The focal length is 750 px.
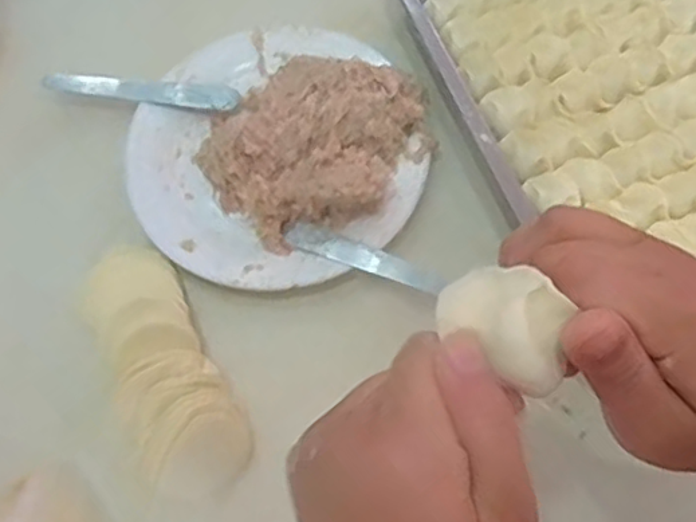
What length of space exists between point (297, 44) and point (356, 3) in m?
0.079

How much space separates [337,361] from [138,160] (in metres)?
0.218

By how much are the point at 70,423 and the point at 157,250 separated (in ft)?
0.435

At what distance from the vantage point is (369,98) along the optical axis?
550 mm

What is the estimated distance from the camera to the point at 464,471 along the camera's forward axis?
0.217m

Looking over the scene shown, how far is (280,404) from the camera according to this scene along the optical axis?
49.7 centimetres

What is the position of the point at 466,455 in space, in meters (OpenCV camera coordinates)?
(0.035, 0.057, 0.218)

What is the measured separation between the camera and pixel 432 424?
0.722 feet

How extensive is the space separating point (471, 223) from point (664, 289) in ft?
1.030

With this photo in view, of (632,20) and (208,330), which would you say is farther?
(632,20)

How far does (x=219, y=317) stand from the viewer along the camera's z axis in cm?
52.6

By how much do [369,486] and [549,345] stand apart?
7.0 centimetres

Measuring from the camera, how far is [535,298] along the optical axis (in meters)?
0.233

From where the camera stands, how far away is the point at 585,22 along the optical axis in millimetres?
589

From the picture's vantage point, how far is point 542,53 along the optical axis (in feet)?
1.914

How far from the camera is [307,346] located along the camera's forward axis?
20.26 inches

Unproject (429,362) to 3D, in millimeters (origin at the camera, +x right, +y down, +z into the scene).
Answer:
(25, 31, 231)

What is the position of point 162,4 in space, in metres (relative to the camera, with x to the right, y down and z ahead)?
(-0.161, -0.222, 0.649)

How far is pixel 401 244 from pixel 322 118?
11.0 centimetres

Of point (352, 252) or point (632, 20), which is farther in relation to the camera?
point (632, 20)
